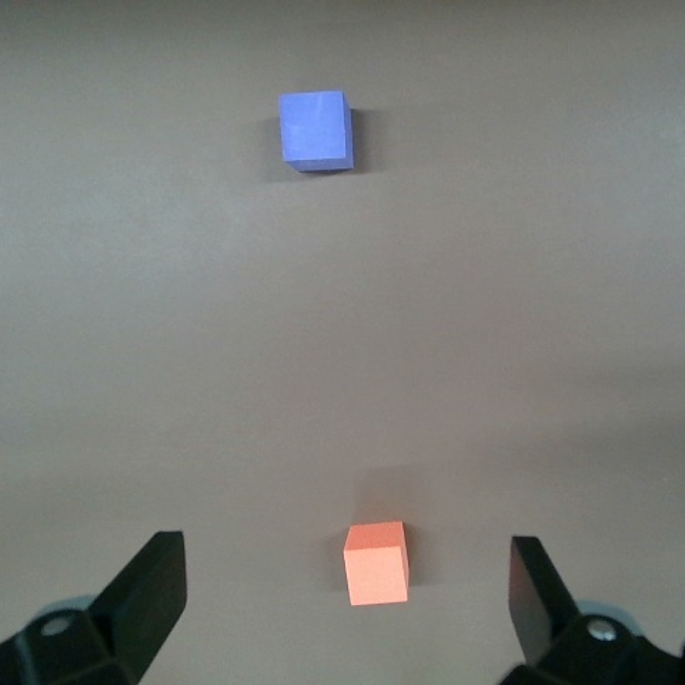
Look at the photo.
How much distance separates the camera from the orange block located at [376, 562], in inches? Estimated at 22.7 inches.
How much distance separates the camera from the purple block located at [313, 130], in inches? Estimated at 20.0 inches.
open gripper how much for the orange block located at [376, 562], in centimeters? 6.8 centimeters wide.
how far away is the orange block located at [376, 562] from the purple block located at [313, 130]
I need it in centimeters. The distance is about 43.6 centimeters.
